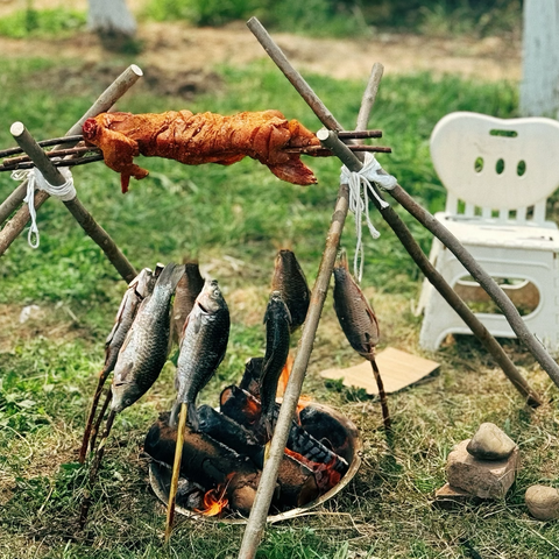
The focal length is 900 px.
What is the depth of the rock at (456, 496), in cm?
410.2
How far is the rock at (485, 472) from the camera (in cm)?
404.7
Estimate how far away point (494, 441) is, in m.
4.043
